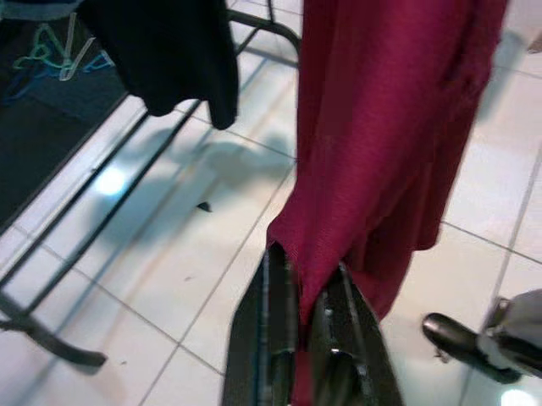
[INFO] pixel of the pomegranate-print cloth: no pomegranate-print cloth in this image
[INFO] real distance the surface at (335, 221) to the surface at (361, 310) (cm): 2.0
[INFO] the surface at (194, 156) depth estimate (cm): 98.6
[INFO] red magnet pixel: not visible
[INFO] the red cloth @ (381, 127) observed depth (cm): 6.8
